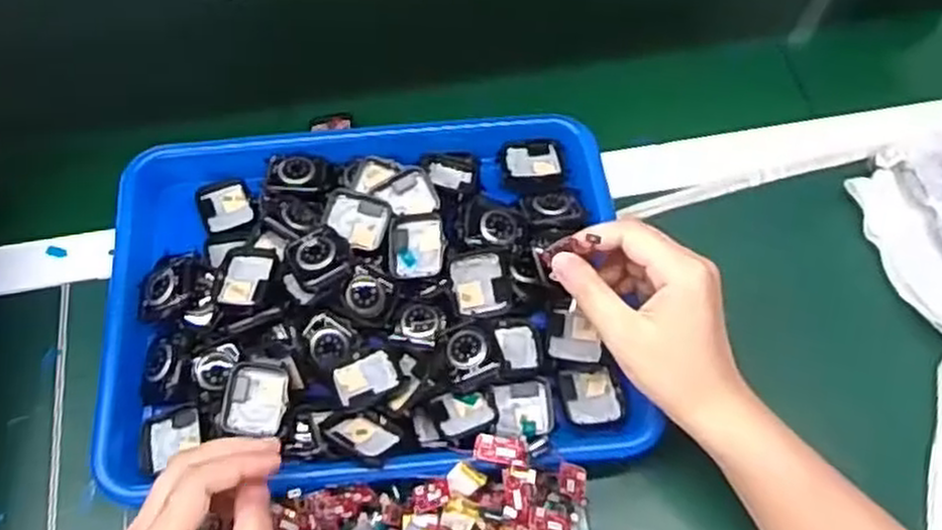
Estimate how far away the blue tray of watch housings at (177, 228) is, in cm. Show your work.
Edges: (89, 469), (663, 415)
Physical size ≈ 36.7 cm
Size in pixels = √((663 − 89)² + (469 − 415)²) = 577 px
Focal length ≈ 790 px
Depth = focal length × physical size / size in pixels = 790 × 36.7 / 577 = 50.2 cm
